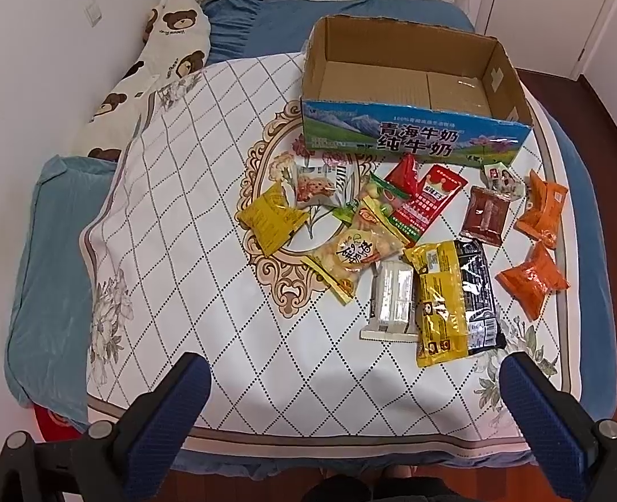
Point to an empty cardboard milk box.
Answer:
(412, 92)

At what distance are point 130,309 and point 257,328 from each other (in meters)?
0.198

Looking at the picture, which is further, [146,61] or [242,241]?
[146,61]

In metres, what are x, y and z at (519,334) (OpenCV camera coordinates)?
(0.274, 0.113, 0.393)

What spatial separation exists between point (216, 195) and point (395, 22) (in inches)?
15.08

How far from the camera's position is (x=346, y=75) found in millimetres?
517

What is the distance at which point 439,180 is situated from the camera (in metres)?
0.474

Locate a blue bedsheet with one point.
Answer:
(44, 252)

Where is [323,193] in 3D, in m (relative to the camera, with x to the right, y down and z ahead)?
(0.019, -0.077, 0.470)

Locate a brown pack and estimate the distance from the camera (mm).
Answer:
[489, 215], 448 mm

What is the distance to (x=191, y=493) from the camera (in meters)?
0.964

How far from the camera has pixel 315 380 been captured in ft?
1.351

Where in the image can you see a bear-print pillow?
(164, 52)

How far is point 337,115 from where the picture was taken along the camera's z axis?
41.9 centimetres

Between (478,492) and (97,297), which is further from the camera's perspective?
(478,492)

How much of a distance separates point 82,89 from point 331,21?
1167 mm

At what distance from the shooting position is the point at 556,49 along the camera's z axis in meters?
1.566

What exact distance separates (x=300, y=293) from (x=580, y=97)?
2261mm

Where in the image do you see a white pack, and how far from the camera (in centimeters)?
(393, 301), 42.7 centimeters

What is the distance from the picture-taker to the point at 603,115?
1414mm

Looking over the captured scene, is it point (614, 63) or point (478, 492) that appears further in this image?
point (614, 63)

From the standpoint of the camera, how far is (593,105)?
1488mm
